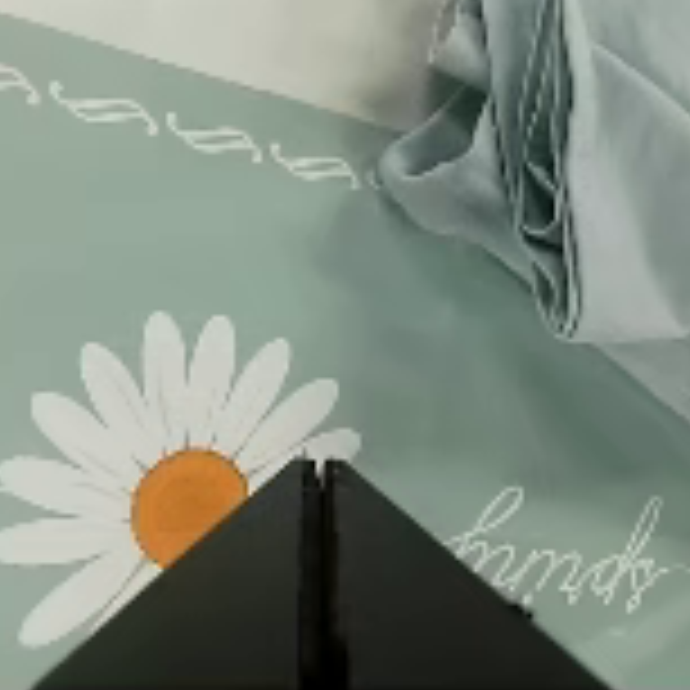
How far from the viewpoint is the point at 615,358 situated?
40.3 cm

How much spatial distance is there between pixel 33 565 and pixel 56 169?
115 millimetres

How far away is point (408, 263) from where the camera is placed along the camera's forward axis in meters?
0.36

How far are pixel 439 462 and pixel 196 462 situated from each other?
3.44 inches

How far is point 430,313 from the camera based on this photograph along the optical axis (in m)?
0.37

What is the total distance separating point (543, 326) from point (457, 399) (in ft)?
0.14

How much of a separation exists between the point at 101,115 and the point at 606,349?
200mm

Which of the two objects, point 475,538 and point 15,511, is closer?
point 15,511

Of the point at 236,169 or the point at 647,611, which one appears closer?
the point at 236,169

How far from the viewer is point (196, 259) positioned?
332 mm

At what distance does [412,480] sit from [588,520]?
0.08 meters

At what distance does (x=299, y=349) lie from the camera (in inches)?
13.71

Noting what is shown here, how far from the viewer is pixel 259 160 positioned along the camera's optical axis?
33.9 cm

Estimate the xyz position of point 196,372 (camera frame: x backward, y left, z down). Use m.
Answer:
(-0.333, 0.046, 0.008)

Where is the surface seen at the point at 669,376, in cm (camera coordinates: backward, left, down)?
(-41.4, -12.4, 1.2)

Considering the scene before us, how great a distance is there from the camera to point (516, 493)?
1.270 feet

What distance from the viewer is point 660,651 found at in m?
0.42

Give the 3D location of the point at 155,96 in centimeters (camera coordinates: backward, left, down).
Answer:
(-32.4, 5.7, -7.5)

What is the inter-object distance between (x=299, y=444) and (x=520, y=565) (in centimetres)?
9.9

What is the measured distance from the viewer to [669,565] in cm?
42.0

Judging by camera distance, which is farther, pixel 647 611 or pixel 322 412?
pixel 647 611
